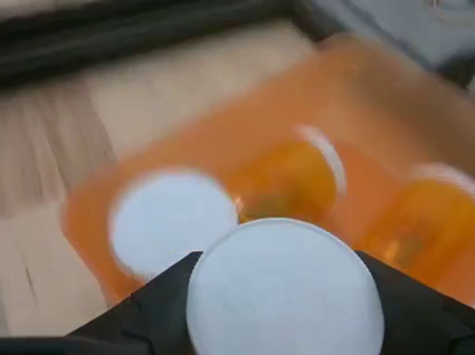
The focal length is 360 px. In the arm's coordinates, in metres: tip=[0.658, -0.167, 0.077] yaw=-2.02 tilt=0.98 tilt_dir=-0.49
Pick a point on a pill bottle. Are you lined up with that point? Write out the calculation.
Pill bottle: at (286, 307)
Spot straight below the gripper: (276, 263)
Gap right in the picture ≈ -0.002 m
Gap up in the picture ≈ -0.022 m
Picture right, in the arm's axes = (cos(yaw), sin(yaw)) = (cos(-2.02), sin(-2.02)) = (-0.434, -0.901)
Picture up, in the arm's axes = (-sin(yaw), cos(yaw)) = (0.901, -0.434)
Move = gap right × picture right + gap up × picture up = -0.002 × (-0.434, -0.901) + (-0.022) × (0.901, -0.434) = (-0.019, 0.011) m
Target = tip + move = (0.658, -0.167) + (-0.019, 0.011) = (0.639, -0.156) m
Distance to move = √((-0.019)² + 0.011²) = 0.022 m
Lined up (within 0.02 m)? 0.022 ≥ 0.02, so no
